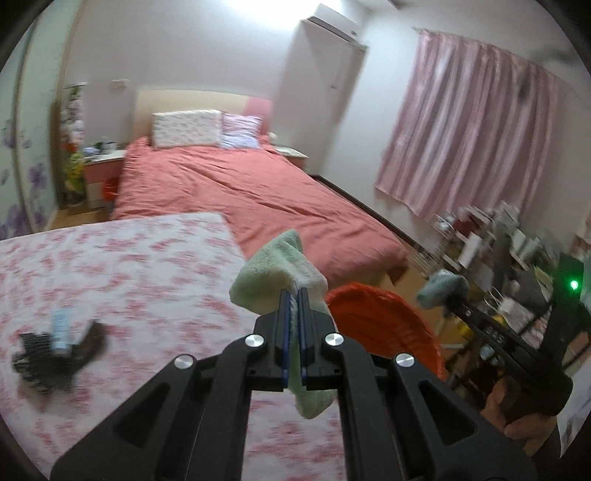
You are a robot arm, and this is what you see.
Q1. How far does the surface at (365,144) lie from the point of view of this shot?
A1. roughly 8.6 feet

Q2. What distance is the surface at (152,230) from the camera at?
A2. roughly 1.3 feet

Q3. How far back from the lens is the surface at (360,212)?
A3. roughly 4.8 feet

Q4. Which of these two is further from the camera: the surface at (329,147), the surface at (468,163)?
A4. the surface at (329,147)

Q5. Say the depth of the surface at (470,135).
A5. roughly 5.0 feet

